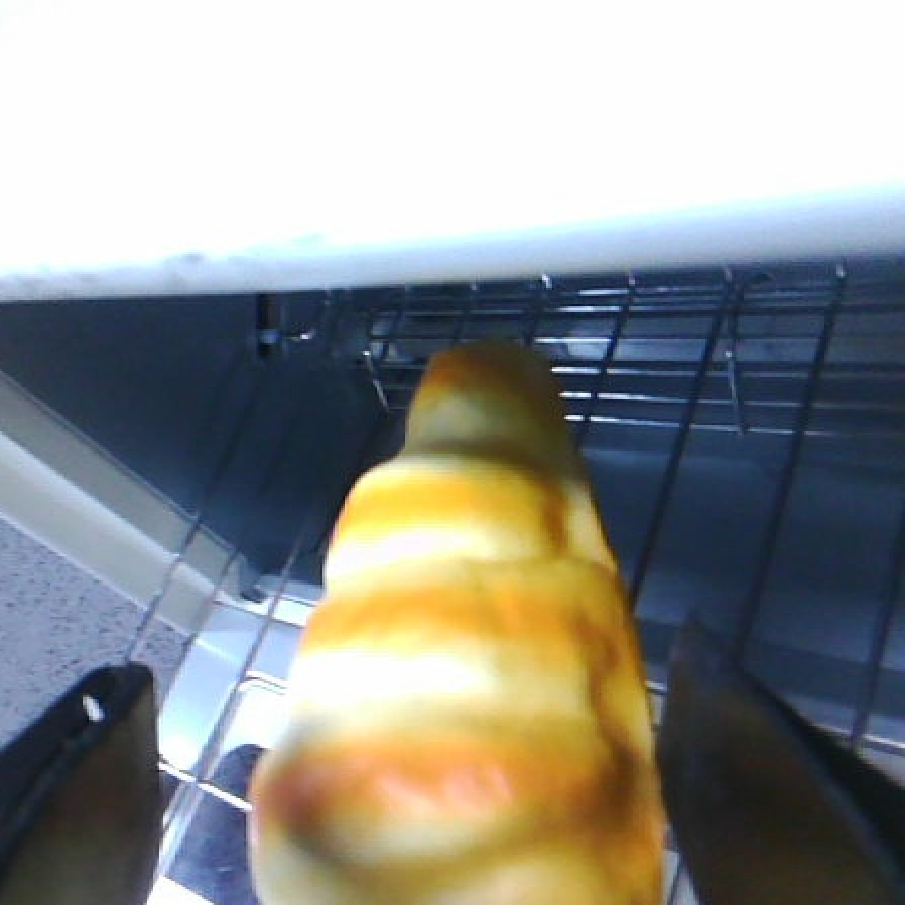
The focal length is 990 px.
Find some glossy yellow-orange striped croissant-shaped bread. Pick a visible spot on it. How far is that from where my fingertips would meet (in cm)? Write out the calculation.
Where the fingertips would meet: at (408, 732), depth ≈ 11.7 cm
Glossy yellow-orange striped croissant-shaped bread: at (458, 815), depth ≈ 9.8 cm
Ahead = object depth - fingertip depth = 9.8 - 11.7 = -1.9 cm
Right of the fingertips ≈ 0.4 cm
Down from the fingertips ≈ 0.3 cm
Total distance = √(ahead² + right² + down²) = √((-1.9)² + 0.4² + 0.3²) = 2.0 cm
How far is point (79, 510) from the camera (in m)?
0.262
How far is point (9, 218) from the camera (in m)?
0.130
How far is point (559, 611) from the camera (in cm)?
11.3
